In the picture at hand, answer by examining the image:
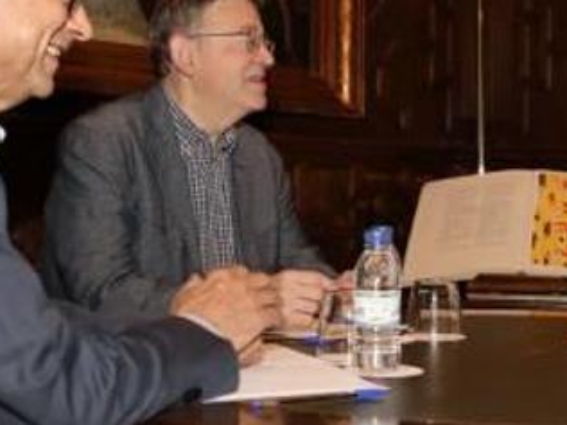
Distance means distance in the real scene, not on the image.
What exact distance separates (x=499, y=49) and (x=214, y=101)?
2610mm

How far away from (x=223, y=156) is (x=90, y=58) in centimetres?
114

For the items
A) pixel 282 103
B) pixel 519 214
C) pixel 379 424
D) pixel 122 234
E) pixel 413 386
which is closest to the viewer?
pixel 379 424

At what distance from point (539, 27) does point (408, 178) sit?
94cm

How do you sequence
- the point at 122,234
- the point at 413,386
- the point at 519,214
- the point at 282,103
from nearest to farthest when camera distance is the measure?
the point at 413,386, the point at 122,234, the point at 519,214, the point at 282,103

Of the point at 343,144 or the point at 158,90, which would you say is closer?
the point at 158,90

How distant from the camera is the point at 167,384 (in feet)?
5.08

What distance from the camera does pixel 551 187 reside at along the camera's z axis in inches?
133

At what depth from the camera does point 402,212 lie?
5.25 meters

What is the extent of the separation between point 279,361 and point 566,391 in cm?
50

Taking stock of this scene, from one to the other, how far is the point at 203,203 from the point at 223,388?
1507mm

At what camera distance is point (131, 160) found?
2895 mm

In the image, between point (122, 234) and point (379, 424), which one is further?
point (122, 234)

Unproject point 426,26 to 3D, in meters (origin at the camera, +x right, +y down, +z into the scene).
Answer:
(0.65, -0.85, 5.32)

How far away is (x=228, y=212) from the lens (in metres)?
3.18

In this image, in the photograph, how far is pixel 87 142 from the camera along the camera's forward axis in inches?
112

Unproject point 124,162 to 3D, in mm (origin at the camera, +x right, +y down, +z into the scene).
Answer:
(-371, -119, 2870)

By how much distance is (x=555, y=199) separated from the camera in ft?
11.0

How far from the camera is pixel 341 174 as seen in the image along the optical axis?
505cm

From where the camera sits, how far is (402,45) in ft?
17.2

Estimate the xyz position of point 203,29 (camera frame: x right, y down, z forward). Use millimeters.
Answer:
(-204, -479, 3125)

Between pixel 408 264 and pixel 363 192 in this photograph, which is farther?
pixel 363 192

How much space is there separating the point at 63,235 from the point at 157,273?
24cm
